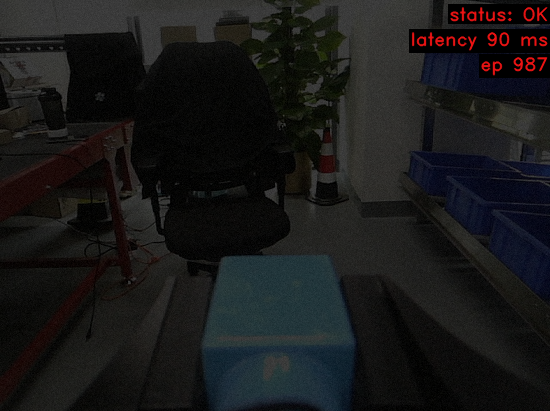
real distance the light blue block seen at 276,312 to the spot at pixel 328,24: 9.4 ft
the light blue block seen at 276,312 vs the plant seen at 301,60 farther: The plant
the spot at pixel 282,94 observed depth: 9.5 ft
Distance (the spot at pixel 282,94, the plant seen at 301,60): 0.9 ft
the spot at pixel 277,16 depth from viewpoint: 9.2 ft
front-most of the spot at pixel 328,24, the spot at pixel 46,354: The spot at pixel 46,354
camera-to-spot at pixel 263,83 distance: 6.3 ft
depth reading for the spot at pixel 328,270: 0.3 ft
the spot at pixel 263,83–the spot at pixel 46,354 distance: 4.7 ft
